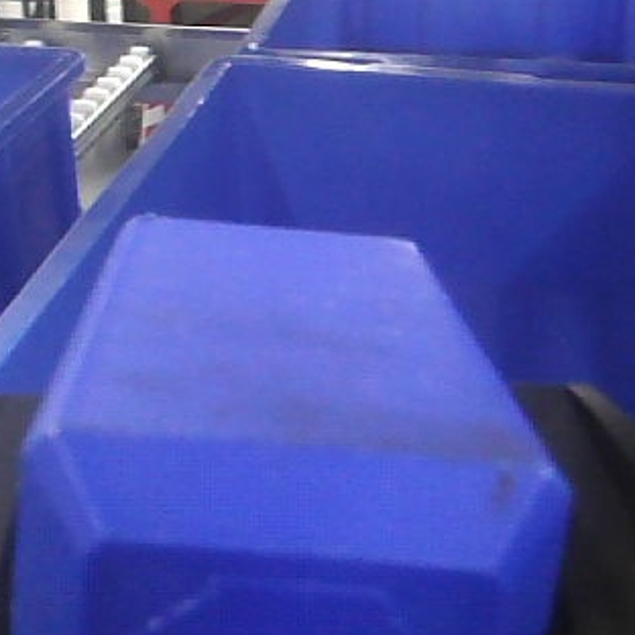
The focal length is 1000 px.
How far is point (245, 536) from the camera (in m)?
0.068
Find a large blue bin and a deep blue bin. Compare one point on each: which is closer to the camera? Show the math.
Large blue bin: at (587, 218), depth ≈ 68.8 cm
Deep blue bin: at (285, 471), depth ≈ 7.1 cm
Depths: 7.1 < 68.8
Closer: deep blue bin
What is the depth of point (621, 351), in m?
0.686
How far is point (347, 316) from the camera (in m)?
0.098
